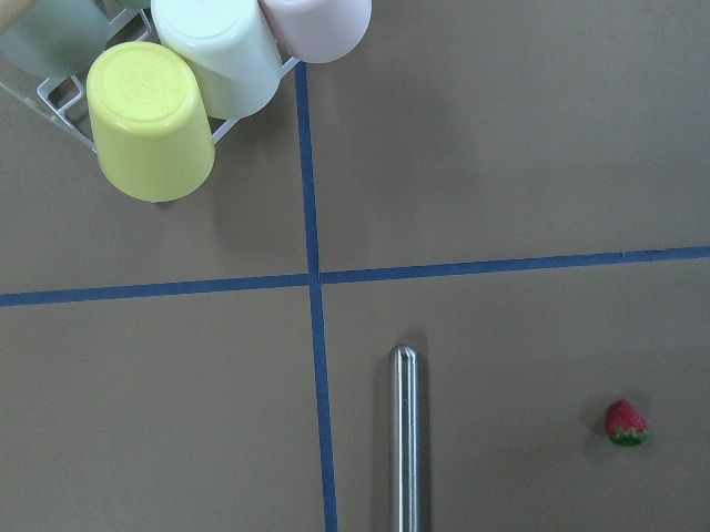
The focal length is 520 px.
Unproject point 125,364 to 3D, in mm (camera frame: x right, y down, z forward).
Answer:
(-185, 77, 417)

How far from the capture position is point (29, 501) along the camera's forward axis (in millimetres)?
405

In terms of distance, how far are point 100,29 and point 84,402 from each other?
28.2 centimetres

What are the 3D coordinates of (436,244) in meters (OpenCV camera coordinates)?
(0.068, -0.021, 0.436)

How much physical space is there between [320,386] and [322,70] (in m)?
0.268

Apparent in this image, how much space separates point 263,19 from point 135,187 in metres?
0.130

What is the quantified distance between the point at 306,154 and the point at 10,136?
246 mm

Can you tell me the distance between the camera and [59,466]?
0.408 m

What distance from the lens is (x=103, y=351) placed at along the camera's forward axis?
416 mm

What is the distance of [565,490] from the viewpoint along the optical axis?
426mm

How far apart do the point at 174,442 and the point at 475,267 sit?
11.20 inches

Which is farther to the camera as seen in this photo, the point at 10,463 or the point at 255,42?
the point at 10,463

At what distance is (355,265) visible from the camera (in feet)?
1.416

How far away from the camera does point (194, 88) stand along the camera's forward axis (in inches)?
11.33

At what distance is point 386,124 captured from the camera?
0.442 meters

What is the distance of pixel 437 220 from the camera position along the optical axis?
1.436 ft

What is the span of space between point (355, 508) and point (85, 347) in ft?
0.831

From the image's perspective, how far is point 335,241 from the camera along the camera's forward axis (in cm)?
43.2

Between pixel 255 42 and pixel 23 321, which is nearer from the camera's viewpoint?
pixel 255 42

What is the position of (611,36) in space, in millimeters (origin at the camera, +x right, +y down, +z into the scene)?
(228, -208, 458)
